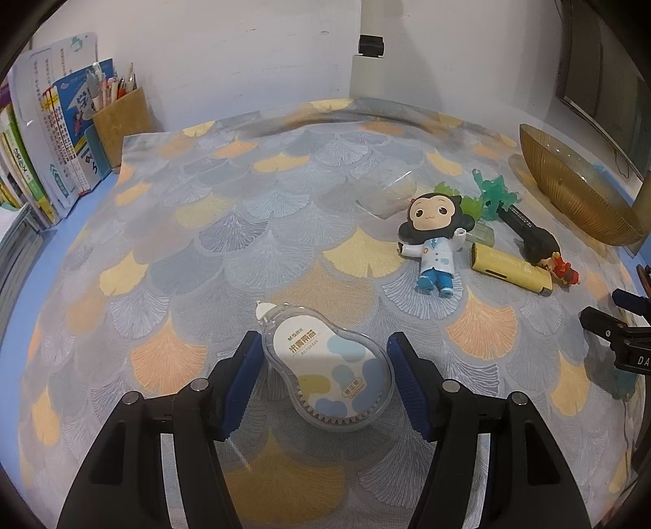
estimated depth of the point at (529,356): 112 mm
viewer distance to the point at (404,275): 153 mm
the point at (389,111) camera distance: 271 mm
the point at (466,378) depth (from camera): 109 mm
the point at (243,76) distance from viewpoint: 288 mm
